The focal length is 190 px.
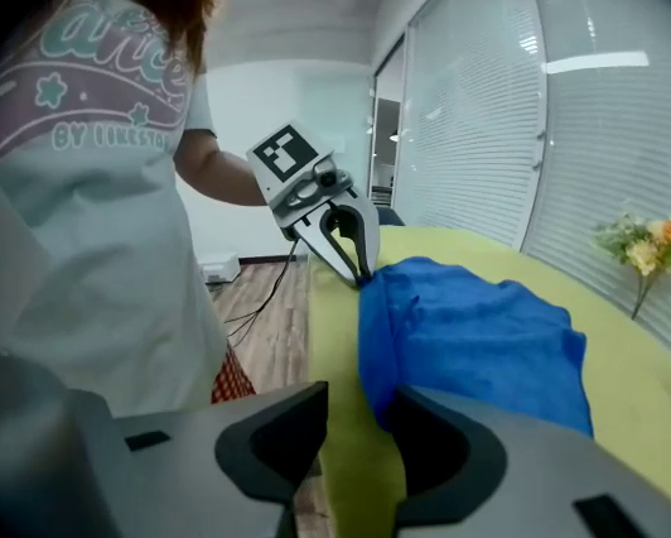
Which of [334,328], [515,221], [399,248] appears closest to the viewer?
[334,328]

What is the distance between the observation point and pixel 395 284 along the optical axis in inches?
8.51

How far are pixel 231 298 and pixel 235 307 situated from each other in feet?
0.56

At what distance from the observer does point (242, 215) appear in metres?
2.08

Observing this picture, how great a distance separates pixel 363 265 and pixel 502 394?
169 mm

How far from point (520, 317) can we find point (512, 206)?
538mm

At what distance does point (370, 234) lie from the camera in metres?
0.21

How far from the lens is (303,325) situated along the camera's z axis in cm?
130.3

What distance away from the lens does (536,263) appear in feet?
1.10

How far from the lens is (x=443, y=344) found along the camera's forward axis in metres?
0.12

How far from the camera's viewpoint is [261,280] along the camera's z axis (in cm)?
192.6

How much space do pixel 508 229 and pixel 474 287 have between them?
1.609ft

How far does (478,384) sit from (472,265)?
0.919 feet

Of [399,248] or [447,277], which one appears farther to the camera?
[399,248]

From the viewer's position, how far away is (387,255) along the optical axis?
0.34 meters

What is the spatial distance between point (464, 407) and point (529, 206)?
65.3cm

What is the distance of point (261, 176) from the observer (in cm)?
18.9

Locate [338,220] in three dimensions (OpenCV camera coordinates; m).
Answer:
(0.003, -0.062, 0.243)

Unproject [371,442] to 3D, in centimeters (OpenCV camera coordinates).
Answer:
(1.6, 8.8, 7.2)

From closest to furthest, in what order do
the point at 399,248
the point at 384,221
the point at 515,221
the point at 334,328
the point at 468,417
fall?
the point at 468,417 < the point at 334,328 < the point at 399,248 < the point at 515,221 < the point at 384,221

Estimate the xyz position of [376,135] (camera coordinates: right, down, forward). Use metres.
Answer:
(0.415, -1.495, 1.896)

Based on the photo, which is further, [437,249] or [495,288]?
[437,249]

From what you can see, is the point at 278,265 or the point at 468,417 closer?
the point at 468,417
